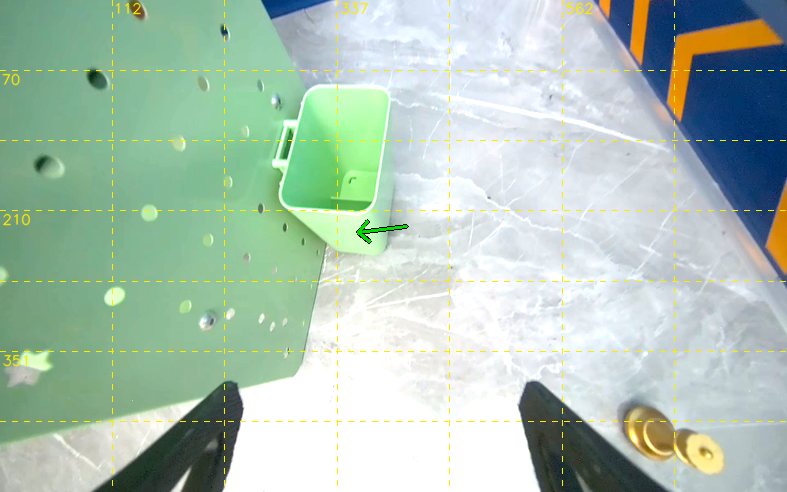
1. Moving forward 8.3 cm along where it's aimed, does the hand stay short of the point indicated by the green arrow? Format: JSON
{"result": true}
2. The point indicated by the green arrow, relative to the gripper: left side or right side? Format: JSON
{"result": "left"}
